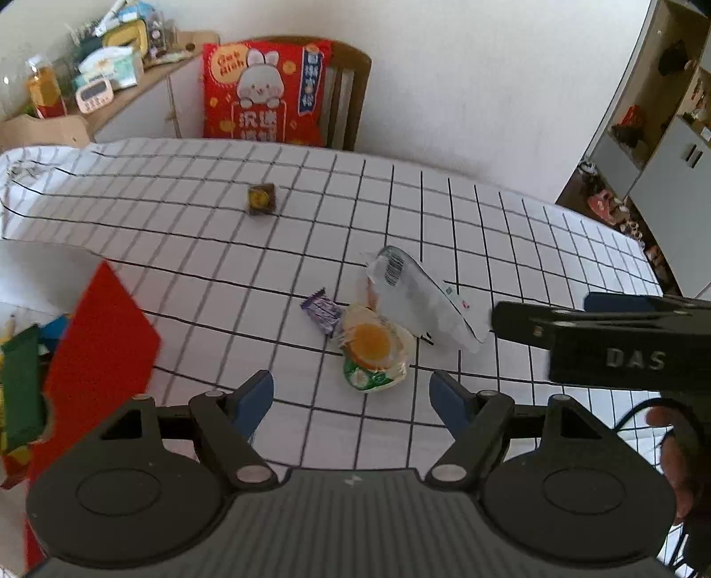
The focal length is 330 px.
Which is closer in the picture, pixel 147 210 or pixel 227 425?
pixel 227 425

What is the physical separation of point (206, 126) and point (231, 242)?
2.426ft

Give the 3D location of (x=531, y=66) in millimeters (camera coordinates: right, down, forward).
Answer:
(543, -696, 720)

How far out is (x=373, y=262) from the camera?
0.296 m

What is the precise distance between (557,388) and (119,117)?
2.670ft

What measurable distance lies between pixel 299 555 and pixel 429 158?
1175mm

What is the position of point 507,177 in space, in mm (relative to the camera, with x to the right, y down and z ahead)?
(571, -437, 1078)

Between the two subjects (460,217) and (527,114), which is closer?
(460,217)

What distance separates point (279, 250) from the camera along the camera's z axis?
0.321 m

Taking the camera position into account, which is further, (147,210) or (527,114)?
(527,114)

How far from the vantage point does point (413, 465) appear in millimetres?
223

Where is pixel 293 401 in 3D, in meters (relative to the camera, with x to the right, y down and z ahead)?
(-0.045, 0.079, 0.241)

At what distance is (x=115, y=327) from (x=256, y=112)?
0.829 meters

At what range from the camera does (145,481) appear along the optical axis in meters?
0.050

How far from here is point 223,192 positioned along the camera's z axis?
36.2 cm

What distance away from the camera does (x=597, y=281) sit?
0.360 m

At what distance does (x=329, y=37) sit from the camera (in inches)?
29.52

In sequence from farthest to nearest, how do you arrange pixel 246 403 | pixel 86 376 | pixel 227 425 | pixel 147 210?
1. pixel 147 210
2. pixel 86 376
3. pixel 246 403
4. pixel 227 425

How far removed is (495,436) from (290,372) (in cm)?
20.3

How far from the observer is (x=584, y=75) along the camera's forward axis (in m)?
0.687

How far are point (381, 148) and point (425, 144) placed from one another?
150 millimetres

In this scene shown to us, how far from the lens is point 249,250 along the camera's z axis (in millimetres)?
317

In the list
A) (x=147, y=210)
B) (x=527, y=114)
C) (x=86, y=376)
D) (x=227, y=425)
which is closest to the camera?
(x=227, y=425)
